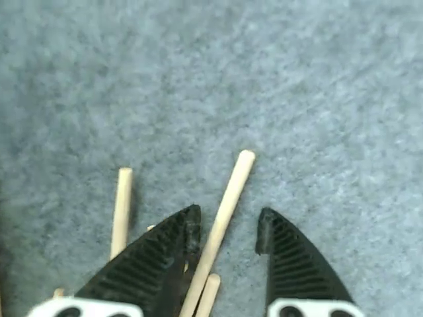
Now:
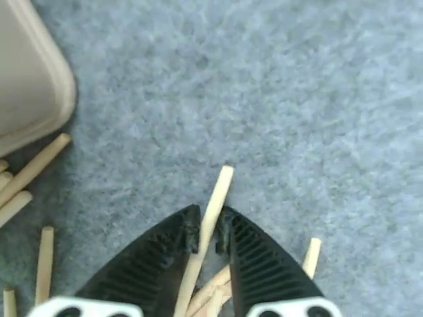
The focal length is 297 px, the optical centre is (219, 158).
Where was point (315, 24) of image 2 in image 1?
[200, 21]
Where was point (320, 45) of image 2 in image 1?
[209, 41]
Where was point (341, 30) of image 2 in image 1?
[226, 24]
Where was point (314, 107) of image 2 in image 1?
[216, 103]
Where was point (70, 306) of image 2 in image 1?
on the gripper
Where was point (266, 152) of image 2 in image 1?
[179, 150]
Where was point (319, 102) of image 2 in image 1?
[220, 97]
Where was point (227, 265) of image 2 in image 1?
hidden
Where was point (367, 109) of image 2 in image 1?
[266, 99]
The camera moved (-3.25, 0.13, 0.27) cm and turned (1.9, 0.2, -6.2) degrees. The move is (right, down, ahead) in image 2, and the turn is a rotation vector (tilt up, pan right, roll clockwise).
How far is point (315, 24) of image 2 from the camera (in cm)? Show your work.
Match in image 1: (200, 21)
Lens distortion: small
Corrected for the turn = (200, 21) rotated by (-1.9, -0.2, 6.2) degrees = (213, 31)
Parallax in x = 213 - 315 = -102 px
Pixels from centre = 213 - 219 = -6 px
Depth = (focal length × move right - pixels from centre × move ahead) / parallax = (297 × (-3.25) - (-6) × 0.27) / (-102) = (-965.25 - (-1.62)) / (-102) = -963.63 / (-102) = 9.4 cm
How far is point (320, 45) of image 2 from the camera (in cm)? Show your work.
Match in image 1: (209, 41)
Lens distortion: small
Corrected for the turn = (209, 41) rotated by (-1.9, -0.2, 6.2) degrees = (220, 52)
Parallax in x = 220 - 320 = -100 px
Pixels from centre = 220 - 219 = 1 px
Depth = (focal length × move right - pixels from centre × move ahead) / parallax = (297 × (-3.25) - 1 × 0.27) / (-100) = (-965.25 - 0.27) / (-100) = -965.52 / (-100) = 9.7 cm
